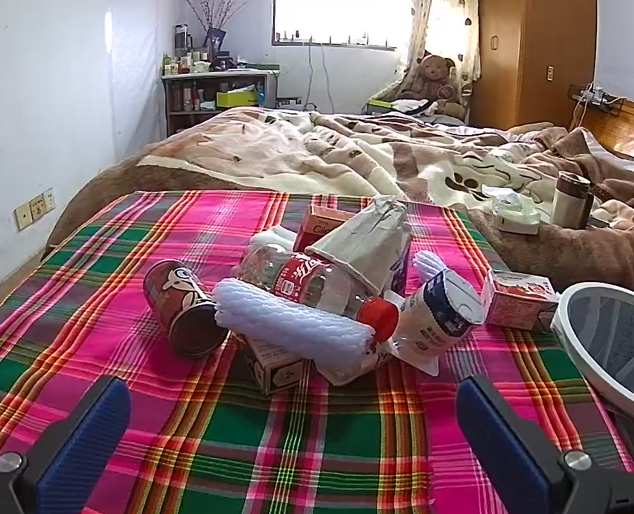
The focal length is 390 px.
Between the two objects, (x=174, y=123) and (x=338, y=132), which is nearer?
(x=338, y=132)

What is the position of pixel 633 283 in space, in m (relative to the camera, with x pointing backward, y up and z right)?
(-0.692, -0.055, 0.741)

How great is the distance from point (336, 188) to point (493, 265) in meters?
0.46

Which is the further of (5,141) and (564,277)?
(5,141)

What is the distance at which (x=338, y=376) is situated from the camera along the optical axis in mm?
273

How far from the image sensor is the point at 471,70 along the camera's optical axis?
2.43 metres

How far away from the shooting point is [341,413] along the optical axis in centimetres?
25.4

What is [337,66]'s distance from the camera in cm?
262.7

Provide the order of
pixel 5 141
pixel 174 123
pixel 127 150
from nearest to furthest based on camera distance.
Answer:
1. pixel 5 141
2. pixel 127 150
3. pixel 174 123

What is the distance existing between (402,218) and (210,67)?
2.53 m

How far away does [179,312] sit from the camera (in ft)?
0.90

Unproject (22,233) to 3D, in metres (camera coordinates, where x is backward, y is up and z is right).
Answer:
(-1.186, 0.097, -1.115)

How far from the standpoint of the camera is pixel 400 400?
26.3 centimetres

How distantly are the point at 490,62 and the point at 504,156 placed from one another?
1402 millimetres

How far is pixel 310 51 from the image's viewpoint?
2583 mm

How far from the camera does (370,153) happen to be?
1073 mm

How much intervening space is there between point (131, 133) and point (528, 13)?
236.5 cm

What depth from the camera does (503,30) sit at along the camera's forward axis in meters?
1.94

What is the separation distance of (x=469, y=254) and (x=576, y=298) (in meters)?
0.15

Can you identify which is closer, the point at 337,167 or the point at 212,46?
the point at 337,167

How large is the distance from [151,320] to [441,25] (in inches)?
111.70

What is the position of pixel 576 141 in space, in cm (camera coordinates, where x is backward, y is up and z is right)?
(-138.8, 50.5, 113.6)

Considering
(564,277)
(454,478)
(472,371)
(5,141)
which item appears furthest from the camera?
(5,141)
